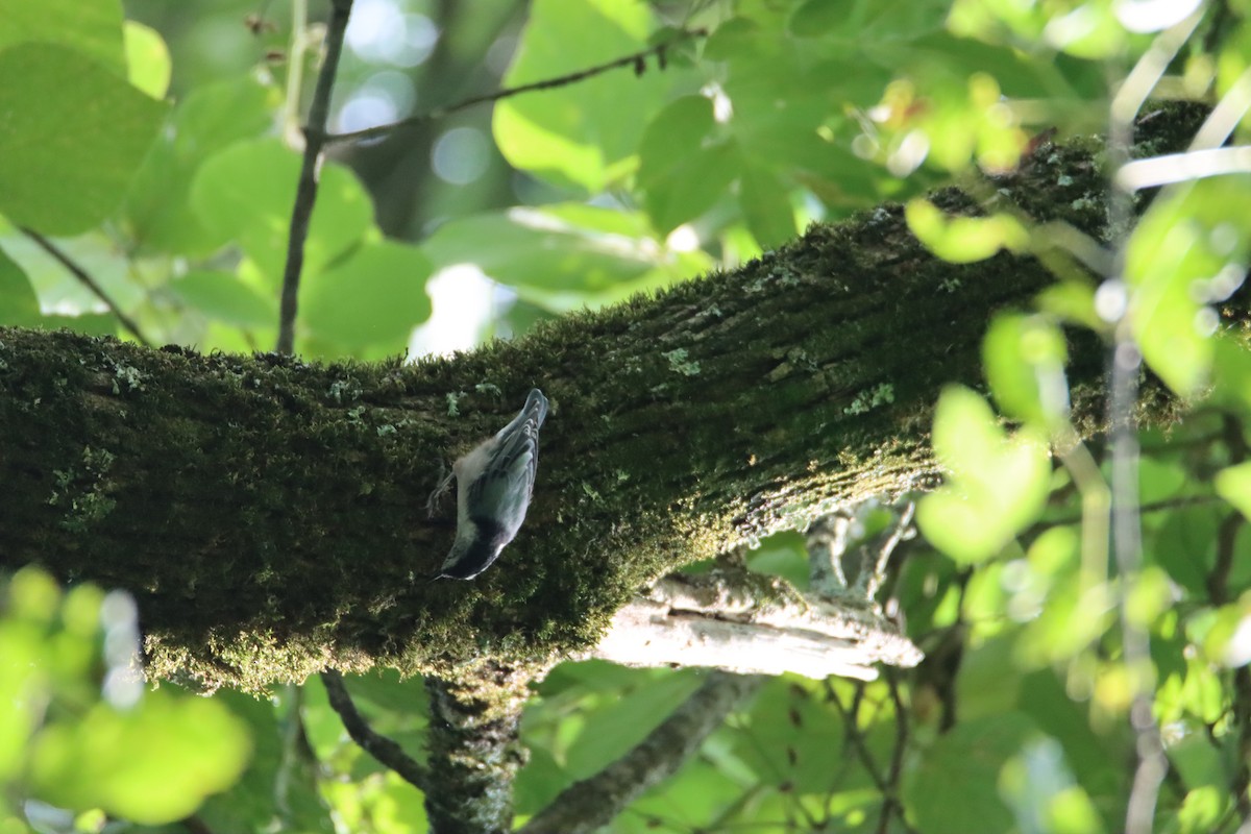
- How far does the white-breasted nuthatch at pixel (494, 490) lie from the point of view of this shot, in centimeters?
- 87.3 cm
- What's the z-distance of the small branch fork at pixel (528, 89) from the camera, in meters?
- 1.196 m
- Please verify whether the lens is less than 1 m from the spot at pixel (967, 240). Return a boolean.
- true
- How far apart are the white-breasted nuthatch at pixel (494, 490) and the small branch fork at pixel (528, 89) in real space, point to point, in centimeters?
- 43.0 cm
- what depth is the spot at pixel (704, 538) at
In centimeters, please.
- 98.4 cm
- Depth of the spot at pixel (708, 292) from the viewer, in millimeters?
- 1026 mm
